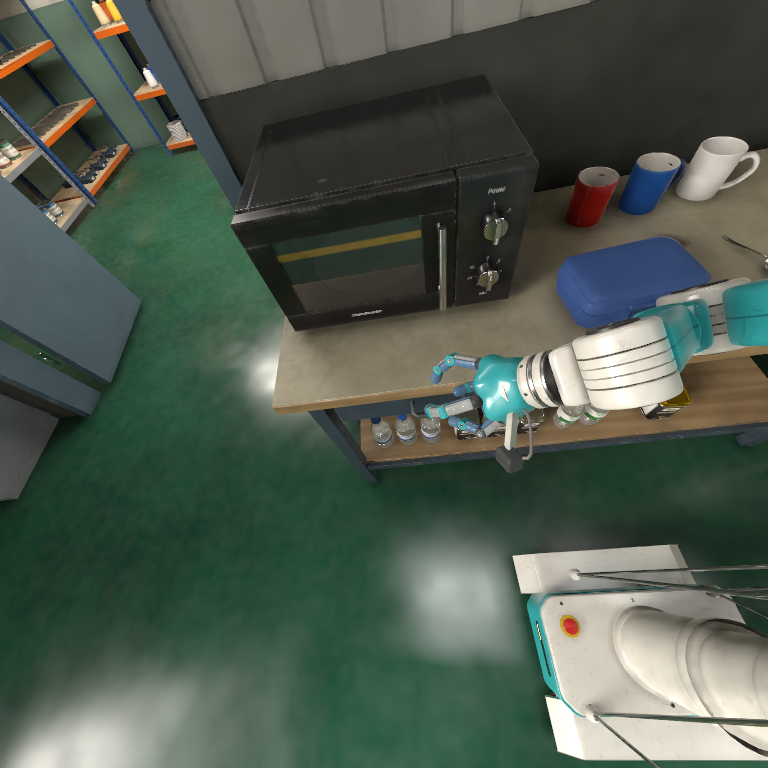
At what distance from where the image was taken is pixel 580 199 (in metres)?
0.694

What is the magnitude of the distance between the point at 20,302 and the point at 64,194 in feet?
9.096

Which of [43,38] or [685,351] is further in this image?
[43,38]

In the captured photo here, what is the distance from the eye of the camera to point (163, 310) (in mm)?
2138

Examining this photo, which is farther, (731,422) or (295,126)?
(731,422)

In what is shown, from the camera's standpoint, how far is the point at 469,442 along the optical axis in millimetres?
1117

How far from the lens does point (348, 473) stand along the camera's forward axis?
1356 millimetres

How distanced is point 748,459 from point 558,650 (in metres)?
1.023

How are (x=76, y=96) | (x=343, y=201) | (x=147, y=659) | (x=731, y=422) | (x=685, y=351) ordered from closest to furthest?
1. (x=685, y=351)
2. (x=343, y=201)
3. (x=731, y=422)
4. (x=147, y=659)
5. (x=76, y=96)

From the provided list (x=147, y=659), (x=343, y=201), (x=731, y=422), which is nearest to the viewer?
(x=343, y=201)

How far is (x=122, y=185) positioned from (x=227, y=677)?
174.07 inches

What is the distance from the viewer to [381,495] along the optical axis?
128.7 centimetres

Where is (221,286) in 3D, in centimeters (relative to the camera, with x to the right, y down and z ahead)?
(-111.2, -66.7, 216.9)

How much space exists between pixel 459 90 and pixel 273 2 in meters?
0.358

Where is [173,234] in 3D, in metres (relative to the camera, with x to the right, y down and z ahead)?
(-1.751, -1.244, 2.636)

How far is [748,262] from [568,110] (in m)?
0.487

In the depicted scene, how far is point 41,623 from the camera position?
1250mm

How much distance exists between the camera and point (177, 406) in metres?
1.696

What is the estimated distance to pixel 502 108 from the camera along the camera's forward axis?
530mm

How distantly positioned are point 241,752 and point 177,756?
0.694 ft

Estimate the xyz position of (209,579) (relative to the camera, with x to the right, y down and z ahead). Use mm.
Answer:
(-678, 760, 1231)

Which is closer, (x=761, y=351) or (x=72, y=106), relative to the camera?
(x=761, y=351)

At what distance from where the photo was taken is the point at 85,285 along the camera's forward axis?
5.967ft
